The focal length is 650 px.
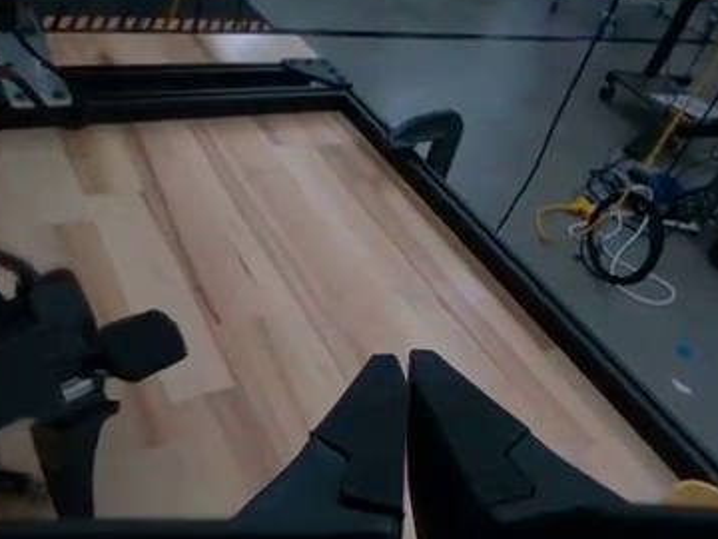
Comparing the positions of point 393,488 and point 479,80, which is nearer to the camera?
point 393,488

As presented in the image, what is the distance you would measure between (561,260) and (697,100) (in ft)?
4.869

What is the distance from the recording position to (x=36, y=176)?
19.48 inches

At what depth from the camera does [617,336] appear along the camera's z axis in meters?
1.934

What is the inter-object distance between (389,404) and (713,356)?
218.4 centimetres

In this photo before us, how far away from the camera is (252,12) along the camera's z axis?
3.074 meters

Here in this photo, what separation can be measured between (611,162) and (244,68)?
244.1cm

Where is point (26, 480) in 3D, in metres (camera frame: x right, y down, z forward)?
(-0.169, 0.107, 0.320)

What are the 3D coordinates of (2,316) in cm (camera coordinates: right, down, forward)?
(-12.8, 1.7, 22.7)

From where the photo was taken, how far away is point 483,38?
3.596 m

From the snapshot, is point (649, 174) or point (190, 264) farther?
point (649, 174)

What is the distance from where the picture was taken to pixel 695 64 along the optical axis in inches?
141.43

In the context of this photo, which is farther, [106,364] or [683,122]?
[683,122]

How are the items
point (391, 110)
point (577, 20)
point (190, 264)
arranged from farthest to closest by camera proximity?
point (577, 20)
point (391, 110)
point (190, 264)

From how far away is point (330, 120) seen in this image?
0.685 meters

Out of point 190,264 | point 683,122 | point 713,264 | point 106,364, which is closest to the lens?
point 106,364

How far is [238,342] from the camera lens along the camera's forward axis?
0.428 m

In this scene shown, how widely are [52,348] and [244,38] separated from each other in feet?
2.046

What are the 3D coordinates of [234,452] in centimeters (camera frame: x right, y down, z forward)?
(-7.1, 10.4, 36.6)

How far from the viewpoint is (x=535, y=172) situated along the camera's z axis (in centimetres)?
254.2

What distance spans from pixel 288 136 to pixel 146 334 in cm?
38.0

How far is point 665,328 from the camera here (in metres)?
2.023

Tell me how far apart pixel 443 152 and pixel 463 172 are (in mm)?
1780
